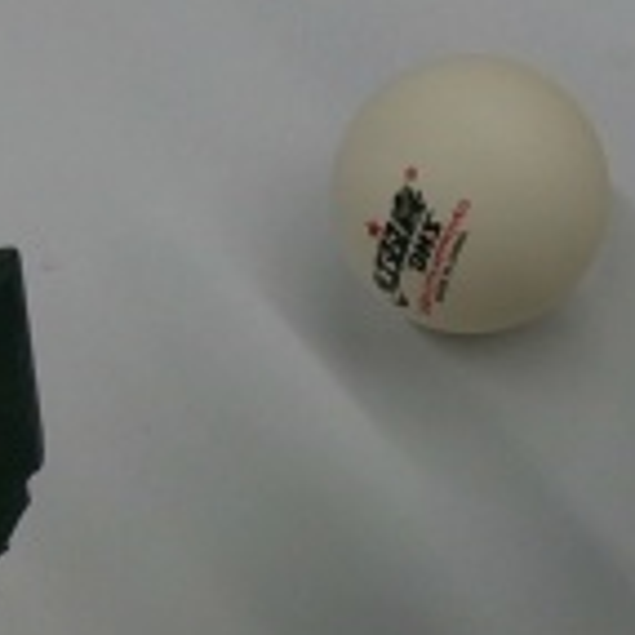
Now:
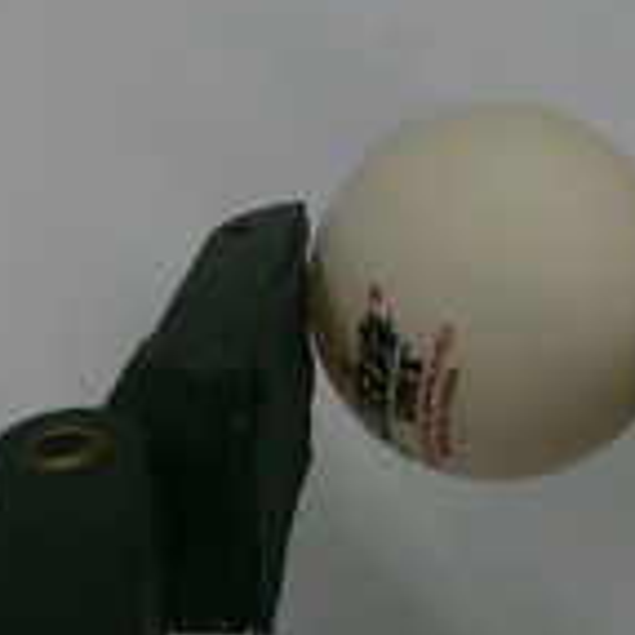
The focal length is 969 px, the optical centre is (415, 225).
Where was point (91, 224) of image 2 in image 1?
[57, 99]
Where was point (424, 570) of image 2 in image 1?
[425, 451]
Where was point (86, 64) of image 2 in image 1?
out of view
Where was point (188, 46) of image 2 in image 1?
out of view
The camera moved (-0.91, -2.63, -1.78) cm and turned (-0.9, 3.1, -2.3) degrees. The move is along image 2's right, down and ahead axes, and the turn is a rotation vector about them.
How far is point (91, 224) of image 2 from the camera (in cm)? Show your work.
Same point in image 1: (57, 99)
Lens distortion: small
With the camera's turn undone = (57, 99) rotated by (0.9, -3.1, 2.3) degrees = (1, 65)
Shift in y = 65 - 224 = -159 px
Pixels from centre = 65 - 225 = -160 px
Depth = (focal length × move down - pixels from centre × move ahead) / shift = (969 × (-2.63) - (-160) × (-1.78)) / (-159) = (-2548.47 - 284.8) / (-159) = -2833.27 / (-159) = 17.8 cm
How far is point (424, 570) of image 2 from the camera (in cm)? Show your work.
Same point in image 1: (425, 451)
Lens distortion: small
With the camera's turn undone = (425, 451) rotated by (0.9, -3.1, 2.3) degrees = (364, 434)
Shift in y = 434 - 570 = -136 px
Pixels from centre = 434 - 225 = 209 px
Depth = (focal length × move down - pixels from centre × move ahead) / shift = (969 × (-2.63) - 209 × (-1.78)) / (-136) = (-2548.47 - (-372.02)) / (-136) = -2176.45 / (-136) = 16.0 cm
